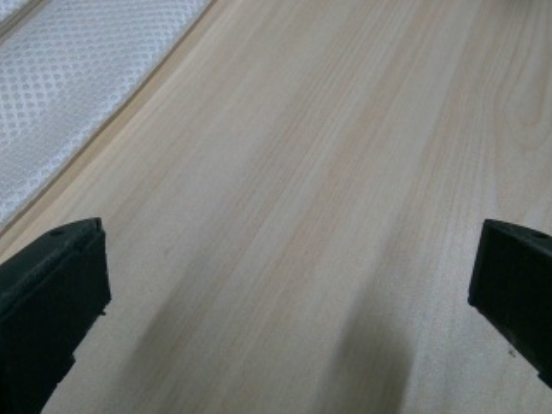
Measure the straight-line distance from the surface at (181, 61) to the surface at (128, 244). 8.9 cm
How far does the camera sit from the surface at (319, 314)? 11.9 cm
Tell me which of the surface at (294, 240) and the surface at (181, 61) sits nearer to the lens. the surface at (294, 240)
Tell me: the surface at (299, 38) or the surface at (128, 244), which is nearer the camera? the surface at (128, 244)
